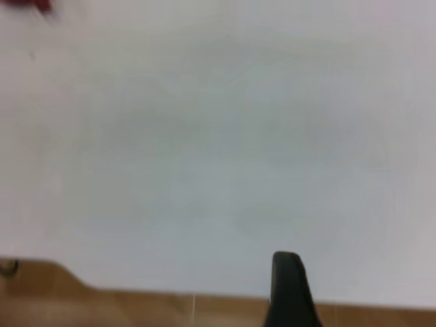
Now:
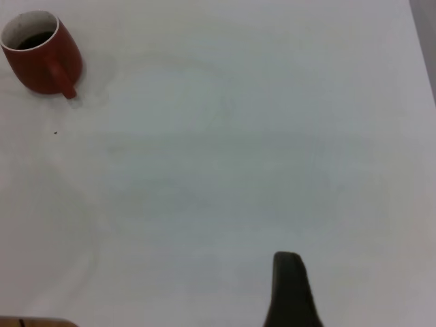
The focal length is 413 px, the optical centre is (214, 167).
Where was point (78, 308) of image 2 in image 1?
[69, 249]
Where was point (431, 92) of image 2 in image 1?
out of view
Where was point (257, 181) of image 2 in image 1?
[256, 123]
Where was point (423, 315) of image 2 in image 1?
[417, 265]
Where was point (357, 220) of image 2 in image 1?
[358, 167]
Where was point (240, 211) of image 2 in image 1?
[237, 155]
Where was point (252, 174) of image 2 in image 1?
[251, 115]
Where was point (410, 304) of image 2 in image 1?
[404, 253]
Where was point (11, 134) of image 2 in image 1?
out of view
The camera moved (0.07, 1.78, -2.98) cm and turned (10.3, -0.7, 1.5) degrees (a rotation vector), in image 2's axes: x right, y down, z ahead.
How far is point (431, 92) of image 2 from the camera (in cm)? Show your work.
In image 1: out of view, so can't triangulate
Depth by eye ≈ 59.0 cm
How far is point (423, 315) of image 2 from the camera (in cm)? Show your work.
In image 1: (417, 265)
Lens distortion: small
Without the rotation = (417, 265) rotated by (-10.3, 0.7, -1.5) degrees = (440, 343)
Disparity in y = 343 - 315 = 28 px
Pixels from centre = 343 - 167 = 176 px
Depth = (focal length * move down - pixels from centre * move ahead) / disparity = (413 * 1.78 - 176 * (-2.98)) / 28 = (735.14 - (-524.48)) / 28 = 1259.62 / 28 = 45.0 cm
